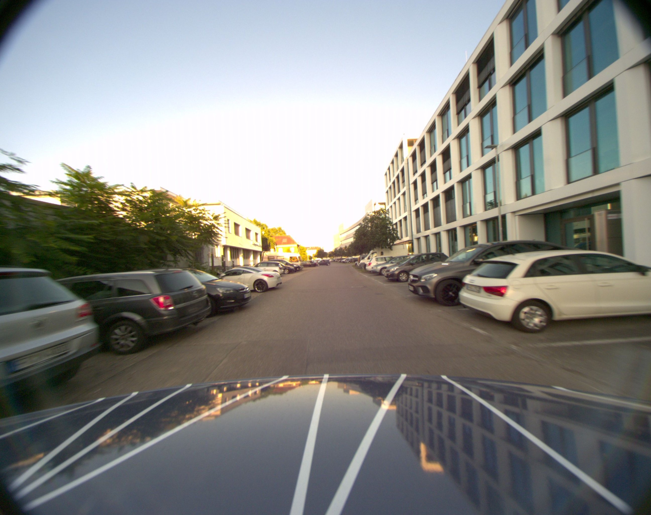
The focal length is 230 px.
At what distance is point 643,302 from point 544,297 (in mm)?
1512

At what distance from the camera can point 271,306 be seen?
832 cm

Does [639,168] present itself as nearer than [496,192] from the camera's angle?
Yes

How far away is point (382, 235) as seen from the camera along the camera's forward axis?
2262cm

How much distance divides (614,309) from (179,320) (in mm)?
7859

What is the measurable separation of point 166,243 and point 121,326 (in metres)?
5.68

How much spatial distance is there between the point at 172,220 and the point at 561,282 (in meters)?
11.5

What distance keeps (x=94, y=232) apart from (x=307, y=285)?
32.6ft

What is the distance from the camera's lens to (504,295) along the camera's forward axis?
4.21m

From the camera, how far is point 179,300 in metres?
4.53

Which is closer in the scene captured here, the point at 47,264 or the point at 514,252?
the point at 47,264

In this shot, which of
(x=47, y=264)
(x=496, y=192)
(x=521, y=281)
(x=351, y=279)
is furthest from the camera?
(x=351, y=279)

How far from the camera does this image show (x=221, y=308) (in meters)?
6.43

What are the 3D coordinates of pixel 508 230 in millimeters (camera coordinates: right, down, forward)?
(9876, -1580, 12386)

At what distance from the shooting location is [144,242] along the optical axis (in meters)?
8.35

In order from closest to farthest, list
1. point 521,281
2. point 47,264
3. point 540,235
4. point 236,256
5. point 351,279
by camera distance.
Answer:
point 521,281, point 47,264, point 540,235, point 351,279, point 236,256

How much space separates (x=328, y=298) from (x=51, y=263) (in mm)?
7870

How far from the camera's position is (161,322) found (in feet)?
13.4

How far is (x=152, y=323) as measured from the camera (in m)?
4.05

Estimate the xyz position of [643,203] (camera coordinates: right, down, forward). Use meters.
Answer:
(9.59, -1.71, 6.92)

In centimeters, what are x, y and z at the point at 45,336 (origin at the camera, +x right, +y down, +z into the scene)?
(-304, 82, 247)

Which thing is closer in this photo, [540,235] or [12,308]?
[12,308]

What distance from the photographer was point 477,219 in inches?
598
